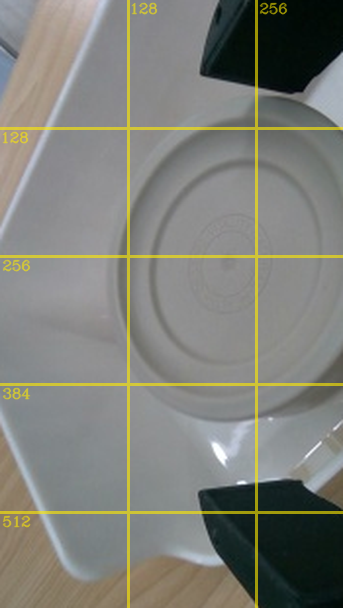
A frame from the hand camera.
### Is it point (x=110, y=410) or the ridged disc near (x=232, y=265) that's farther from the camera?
Point (x=110, y=410).

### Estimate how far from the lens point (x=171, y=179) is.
About 4.7 in.

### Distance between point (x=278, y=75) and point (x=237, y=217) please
About 1.3 in.

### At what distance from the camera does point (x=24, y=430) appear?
About 6.6 in.

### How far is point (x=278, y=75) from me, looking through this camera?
About 3.5 in.

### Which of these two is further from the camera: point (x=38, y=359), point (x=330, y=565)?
Point (x=38, y=359).

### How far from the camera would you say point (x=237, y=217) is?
About 4.3 in.

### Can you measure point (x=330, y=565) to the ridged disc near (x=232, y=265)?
About 2.7 in.

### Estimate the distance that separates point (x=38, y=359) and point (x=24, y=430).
About 1.6 in.

